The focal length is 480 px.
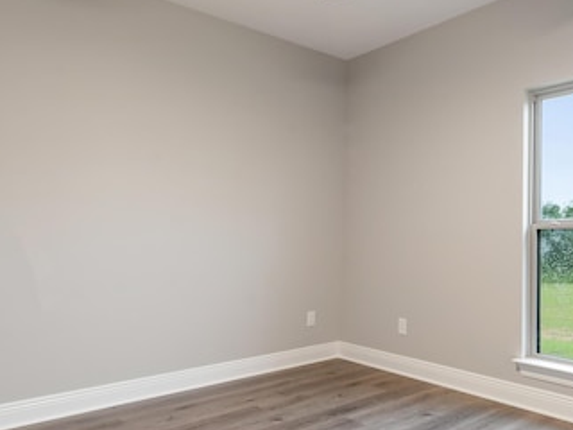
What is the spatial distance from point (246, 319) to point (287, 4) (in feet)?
7.56

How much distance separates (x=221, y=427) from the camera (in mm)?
2733

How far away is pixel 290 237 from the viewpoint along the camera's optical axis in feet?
13.4

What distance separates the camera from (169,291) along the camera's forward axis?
138 inches

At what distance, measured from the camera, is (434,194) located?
3.57 meters

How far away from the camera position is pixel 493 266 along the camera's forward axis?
121 inches

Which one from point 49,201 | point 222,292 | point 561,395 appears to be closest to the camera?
point 561,395

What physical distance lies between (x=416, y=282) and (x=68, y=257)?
238 cm

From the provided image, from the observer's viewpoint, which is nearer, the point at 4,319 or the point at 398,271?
the point at 4,319

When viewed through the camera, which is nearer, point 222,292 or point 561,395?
point 561,395

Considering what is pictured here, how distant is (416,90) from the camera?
12.5 feet

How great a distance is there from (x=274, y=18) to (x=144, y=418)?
2.90m

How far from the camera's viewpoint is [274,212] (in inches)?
158

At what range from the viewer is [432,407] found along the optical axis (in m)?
2.87

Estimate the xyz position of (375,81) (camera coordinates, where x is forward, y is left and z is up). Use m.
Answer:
(4.22, -0.80, 1.13)

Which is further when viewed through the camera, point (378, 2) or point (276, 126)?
point (276, 126)

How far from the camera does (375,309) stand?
400cm

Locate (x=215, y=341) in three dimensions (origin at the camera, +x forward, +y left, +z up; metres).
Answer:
(3.64, 0.50, -0.96)

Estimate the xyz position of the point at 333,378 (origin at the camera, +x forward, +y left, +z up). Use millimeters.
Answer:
(3587, -379, -1282)

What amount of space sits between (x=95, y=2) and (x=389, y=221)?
2473mm

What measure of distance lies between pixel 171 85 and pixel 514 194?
2.47 m

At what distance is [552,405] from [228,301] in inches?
94.4

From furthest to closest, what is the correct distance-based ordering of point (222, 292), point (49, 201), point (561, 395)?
point (222, 292)
point (49, 201)
point (561, 395)
